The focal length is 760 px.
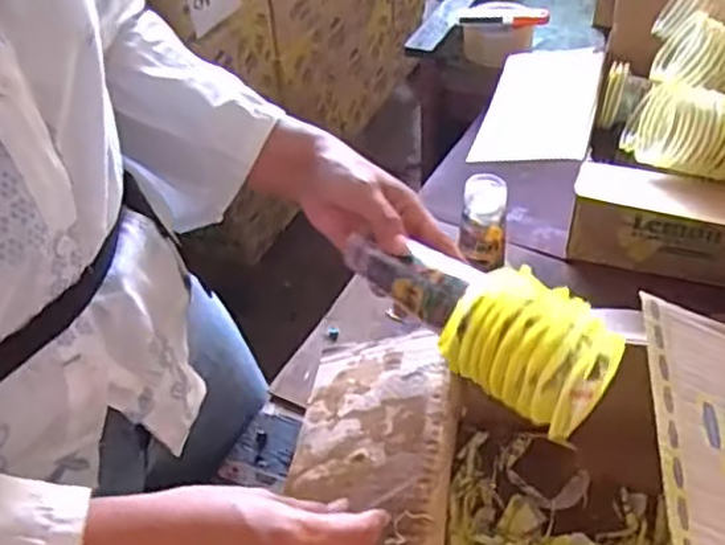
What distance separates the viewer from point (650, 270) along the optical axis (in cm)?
80.6

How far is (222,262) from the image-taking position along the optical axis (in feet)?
5.773

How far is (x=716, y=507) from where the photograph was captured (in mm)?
446

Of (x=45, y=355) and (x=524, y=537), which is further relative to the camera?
(x=524, y=537)

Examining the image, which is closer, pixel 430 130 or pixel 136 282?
pixel 136 282

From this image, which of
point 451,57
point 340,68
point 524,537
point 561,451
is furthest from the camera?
point 340,68

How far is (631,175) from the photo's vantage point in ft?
2.376

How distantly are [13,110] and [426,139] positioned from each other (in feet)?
2.722

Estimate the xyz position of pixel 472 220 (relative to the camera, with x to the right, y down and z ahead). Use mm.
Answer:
(106, -50, 725)

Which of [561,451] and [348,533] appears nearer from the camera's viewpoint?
[348,533]

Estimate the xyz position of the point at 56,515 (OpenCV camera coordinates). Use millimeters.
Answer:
(-153, 121, 378)

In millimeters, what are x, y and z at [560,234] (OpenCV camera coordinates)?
(228, -44, 874)

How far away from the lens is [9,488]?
1.240 feet

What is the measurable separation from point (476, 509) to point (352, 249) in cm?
23.6

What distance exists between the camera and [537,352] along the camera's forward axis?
1.460 feet

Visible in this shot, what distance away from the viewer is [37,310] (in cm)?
42.8

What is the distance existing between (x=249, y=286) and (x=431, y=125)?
79.6 centimetres

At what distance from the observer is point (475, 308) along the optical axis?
47.4 centimetres

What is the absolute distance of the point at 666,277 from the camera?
805mm

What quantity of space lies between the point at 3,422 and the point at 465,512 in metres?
0.351

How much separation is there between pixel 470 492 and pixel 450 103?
0.665 metres

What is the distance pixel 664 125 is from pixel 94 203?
501mm

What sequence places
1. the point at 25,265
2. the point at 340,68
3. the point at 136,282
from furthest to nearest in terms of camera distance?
the point at 340,68 → the point at 136,282 → the point at 25,265
